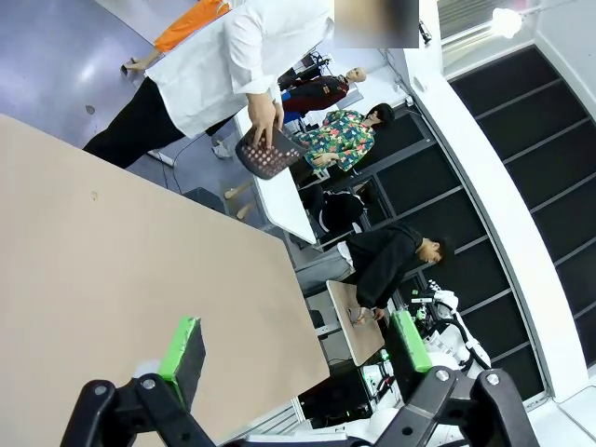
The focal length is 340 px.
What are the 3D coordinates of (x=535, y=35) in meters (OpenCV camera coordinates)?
(3.291, -2.661, 3.258)

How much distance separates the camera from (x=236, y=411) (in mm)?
661

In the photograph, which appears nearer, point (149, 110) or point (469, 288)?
point (149, 110)

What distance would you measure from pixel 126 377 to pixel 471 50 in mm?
4744

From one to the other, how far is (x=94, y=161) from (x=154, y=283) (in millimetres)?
281

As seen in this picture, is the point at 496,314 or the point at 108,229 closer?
the point at 108,229

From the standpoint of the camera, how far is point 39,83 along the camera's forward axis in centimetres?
141.6

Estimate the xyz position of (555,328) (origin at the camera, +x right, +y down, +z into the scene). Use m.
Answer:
(2.979, 1.145, 2.970)

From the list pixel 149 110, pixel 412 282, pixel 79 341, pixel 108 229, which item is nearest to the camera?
pixel 79 341

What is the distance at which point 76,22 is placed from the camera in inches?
73.51

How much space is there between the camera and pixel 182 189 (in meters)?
2.484

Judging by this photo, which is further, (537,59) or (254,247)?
(537,59)

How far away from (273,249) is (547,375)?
3834 mm

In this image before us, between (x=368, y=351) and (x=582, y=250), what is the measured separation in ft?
9.869

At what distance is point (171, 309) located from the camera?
0.644 metres

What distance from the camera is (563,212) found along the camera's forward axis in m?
3.124

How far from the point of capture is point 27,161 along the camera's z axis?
17.07 inches

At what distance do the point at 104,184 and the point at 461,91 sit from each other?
439.8 centimetres

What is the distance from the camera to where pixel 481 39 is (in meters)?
3.363

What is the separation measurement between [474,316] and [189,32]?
13.451 ft

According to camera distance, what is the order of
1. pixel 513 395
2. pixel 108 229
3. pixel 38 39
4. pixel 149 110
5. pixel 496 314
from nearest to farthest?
pixel 513 395, pixel 108 229, pixel 149 110, pixel 38 39, pixel 496 314

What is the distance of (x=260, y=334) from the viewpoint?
91.0 cm

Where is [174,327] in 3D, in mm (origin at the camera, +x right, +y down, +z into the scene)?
(-243, 195, 624)
